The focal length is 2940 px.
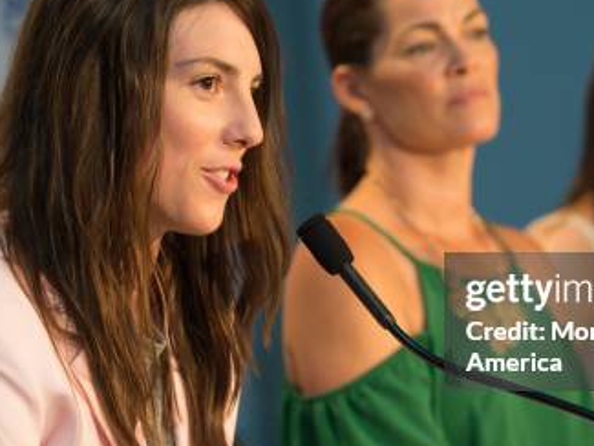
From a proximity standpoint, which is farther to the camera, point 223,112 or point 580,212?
point 580,212

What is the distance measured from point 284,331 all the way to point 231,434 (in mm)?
1247

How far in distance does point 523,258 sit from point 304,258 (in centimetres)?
78

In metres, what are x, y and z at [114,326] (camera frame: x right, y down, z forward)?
(-0.24, 0.13, 3.82)

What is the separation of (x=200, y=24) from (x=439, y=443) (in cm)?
161

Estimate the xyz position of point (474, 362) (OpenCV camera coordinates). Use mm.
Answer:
(232, 183, 3856)

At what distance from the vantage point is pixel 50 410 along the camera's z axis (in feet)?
12.1

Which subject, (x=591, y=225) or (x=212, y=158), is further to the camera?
(x=591, y=225)

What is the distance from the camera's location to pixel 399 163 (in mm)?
6008

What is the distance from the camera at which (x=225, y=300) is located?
448 cm

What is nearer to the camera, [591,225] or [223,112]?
[223,112]

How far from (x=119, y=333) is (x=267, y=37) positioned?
651 mm

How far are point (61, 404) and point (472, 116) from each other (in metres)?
2.51

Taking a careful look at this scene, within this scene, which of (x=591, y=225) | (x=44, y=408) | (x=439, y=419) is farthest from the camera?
(x=591, y=225)

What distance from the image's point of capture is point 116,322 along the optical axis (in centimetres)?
383

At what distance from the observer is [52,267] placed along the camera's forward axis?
3807 mm

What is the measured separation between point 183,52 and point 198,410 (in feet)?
2.05

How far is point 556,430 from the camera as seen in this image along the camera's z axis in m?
5.80

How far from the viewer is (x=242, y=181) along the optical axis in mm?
4443

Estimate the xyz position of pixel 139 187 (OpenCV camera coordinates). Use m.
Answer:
(-0.21, -0.05, 3.91)

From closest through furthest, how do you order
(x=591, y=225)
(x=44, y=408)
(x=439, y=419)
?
1. (x=44, y=408)
2. (x=439, y=419)
3. (x=591, y=225)

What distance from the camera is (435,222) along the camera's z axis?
19.8ft

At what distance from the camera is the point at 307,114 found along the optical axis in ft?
26.7
